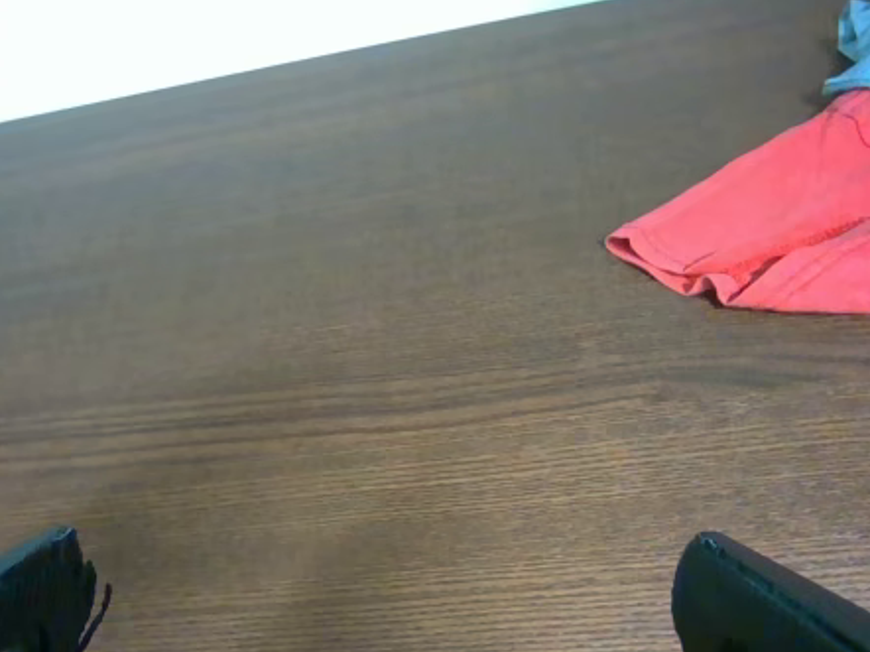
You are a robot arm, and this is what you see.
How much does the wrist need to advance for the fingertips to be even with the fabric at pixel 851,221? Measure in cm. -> 22.4 centimeters.
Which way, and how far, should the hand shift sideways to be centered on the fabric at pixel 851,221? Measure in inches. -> Right 8.7 inches.
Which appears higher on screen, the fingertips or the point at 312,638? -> The fingertips.
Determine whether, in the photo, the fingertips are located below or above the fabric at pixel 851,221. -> Below.
